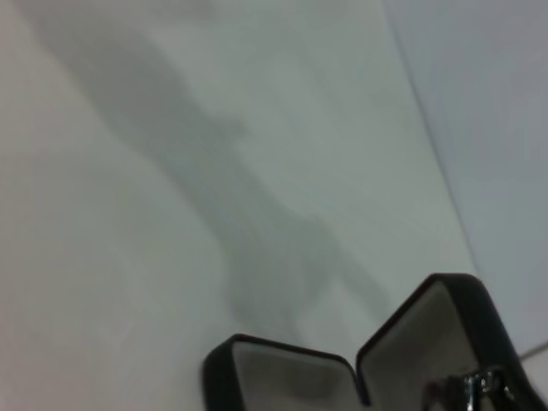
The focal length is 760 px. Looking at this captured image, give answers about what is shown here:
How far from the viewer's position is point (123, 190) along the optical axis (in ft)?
0.95

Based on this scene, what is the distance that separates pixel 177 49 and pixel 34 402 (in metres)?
0.21

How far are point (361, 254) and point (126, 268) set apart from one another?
0.537 feet

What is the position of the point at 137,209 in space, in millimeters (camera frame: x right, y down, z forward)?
(-52, 1, 289)

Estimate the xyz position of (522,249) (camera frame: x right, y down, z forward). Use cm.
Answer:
(15.0, 2.7, 45.8)

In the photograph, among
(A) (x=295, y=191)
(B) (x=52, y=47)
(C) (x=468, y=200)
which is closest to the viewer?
(B) (x=52, y=47)

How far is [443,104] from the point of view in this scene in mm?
552

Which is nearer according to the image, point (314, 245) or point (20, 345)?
point (20, 345)

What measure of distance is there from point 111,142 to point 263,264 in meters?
0.08

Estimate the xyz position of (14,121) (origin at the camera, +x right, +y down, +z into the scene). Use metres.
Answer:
(-0.089, -0.029, 0.266)

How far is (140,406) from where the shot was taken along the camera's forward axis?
0.23 m

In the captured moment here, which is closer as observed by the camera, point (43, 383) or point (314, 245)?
point (43, 383)

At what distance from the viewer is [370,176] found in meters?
0.46

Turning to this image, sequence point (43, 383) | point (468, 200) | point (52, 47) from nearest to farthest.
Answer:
point (43, 383) < point (52, 47) < point (468, 200)

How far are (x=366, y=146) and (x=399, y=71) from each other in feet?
0.49

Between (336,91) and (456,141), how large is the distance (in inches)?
3.78

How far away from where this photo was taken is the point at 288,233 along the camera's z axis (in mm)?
359

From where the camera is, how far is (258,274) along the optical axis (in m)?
0.32

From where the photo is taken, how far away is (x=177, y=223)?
302 millimetres

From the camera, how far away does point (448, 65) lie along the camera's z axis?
22.19 inches

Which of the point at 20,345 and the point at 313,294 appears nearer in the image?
the point at 20,345

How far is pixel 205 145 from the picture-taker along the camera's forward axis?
348 millimetres

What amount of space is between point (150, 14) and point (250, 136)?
76 millimetres
